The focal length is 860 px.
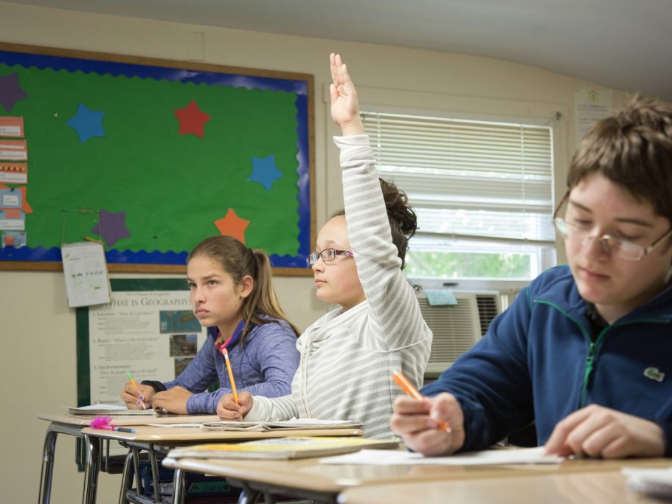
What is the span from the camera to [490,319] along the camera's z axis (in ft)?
14.0

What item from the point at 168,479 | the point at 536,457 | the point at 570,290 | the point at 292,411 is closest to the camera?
the point at 536,457

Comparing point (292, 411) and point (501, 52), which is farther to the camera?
point (501, 52)

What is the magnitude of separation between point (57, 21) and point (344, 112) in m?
2.51

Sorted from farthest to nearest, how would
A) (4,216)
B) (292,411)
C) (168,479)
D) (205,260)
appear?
(4,216) > (205,260) > (168,479) > (292,411)

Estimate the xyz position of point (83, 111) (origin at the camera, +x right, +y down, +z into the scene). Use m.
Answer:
(-1.09, -0.61, 3.73)

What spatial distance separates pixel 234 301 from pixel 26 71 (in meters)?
1.62

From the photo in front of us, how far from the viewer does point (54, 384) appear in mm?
3602

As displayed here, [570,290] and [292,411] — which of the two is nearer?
[570,290]

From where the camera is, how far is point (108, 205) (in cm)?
372

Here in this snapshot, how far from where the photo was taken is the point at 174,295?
12.5 feet

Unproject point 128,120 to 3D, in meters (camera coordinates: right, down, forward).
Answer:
(-0.92, -0.58, 3.81)

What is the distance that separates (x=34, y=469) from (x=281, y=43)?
2.21m

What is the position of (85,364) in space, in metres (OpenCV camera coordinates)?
(-1.06, 0.48, 3.64)

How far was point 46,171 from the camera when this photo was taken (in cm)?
363

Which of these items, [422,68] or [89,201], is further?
[422,68]

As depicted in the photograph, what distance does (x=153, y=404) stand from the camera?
2492 mm

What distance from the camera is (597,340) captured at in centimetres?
108

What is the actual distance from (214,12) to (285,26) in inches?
14.1

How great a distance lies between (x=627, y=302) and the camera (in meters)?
1.09

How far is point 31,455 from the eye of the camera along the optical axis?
354 centimetres

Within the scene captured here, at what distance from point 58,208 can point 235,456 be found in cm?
287

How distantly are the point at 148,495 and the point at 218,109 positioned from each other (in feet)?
6.86
